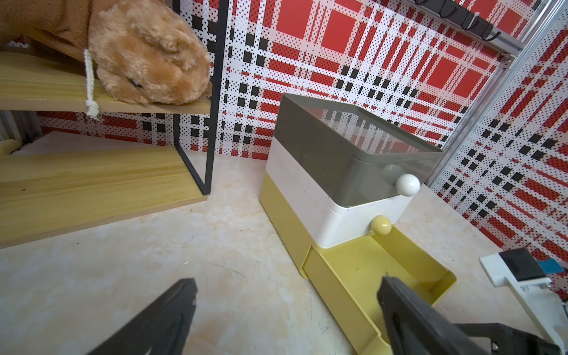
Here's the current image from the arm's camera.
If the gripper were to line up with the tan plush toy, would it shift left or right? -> Left.
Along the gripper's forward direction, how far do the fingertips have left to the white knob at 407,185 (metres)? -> About 0.161 m.
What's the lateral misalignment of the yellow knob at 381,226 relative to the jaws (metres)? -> 0.139 m to the right.
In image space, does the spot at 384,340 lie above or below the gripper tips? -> Below.
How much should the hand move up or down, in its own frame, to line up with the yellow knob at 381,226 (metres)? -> 0.106 m down.
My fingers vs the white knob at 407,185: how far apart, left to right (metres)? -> 0.154 m to the right.
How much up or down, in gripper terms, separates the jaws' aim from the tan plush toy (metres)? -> 0.098 m up.
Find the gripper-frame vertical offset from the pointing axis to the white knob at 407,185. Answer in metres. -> 0.039 m down.
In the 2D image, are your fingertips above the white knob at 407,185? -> No.
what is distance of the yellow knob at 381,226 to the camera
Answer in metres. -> About 0.293 m.
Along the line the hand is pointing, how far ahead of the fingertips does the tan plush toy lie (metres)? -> About 0.173 m.
